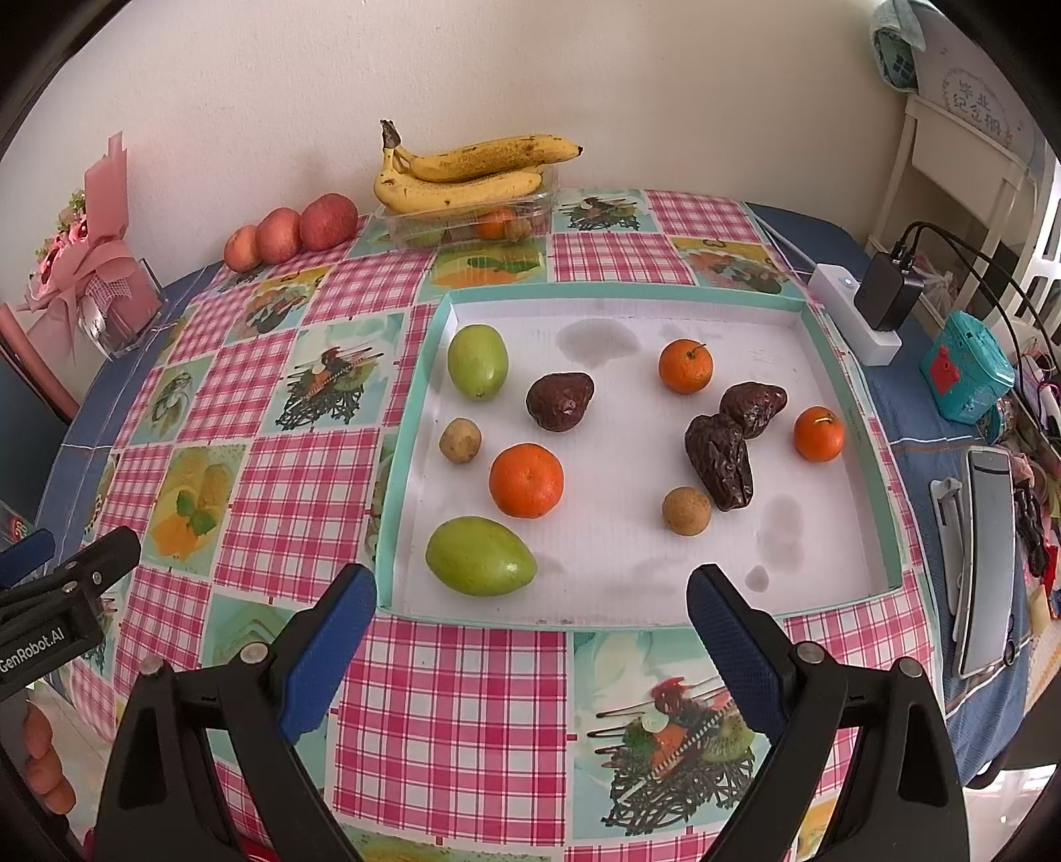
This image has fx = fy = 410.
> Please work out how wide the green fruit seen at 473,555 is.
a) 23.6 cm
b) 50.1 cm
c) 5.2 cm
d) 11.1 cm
c
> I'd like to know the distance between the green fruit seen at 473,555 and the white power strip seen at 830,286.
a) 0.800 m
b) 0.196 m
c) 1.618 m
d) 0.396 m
d
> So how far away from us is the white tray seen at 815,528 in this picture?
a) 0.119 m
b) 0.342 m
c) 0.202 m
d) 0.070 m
c
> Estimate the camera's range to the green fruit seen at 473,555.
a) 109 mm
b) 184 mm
b
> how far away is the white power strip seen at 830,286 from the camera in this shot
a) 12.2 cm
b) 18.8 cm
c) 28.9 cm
c
